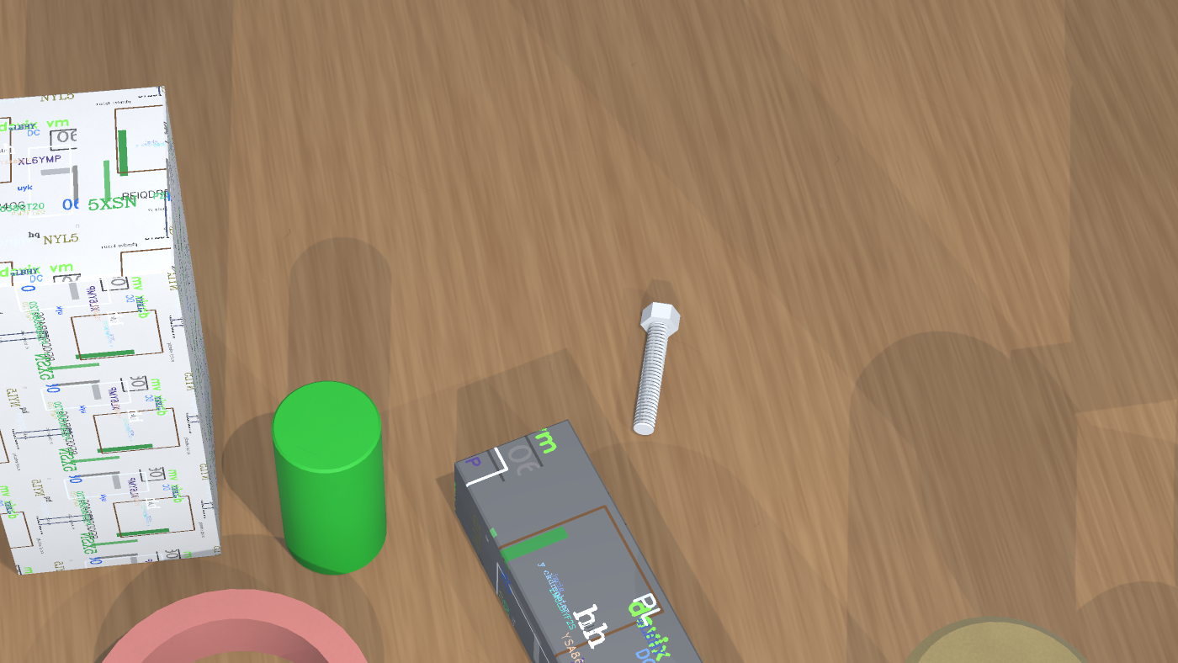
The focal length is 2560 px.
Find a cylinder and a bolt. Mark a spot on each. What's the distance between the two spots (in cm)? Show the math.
Cylinder: at (330, 476), depth ≈ 85.3 cm
Bolt: at (653, 364), depth ≈ 95.4 cm
Offset across the image ≈ 11.6 cm
Depth offset = 95.4 − 85.3 = 10.1 cm
Total distance = √(offset across the image² + depth offset²) = √(11.6² + 10.1²) = 15.4 cm
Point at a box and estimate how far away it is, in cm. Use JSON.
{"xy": [99, 339], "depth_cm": 79.3}
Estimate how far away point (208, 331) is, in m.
0.967
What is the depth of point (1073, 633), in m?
0.908
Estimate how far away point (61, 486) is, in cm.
86.0
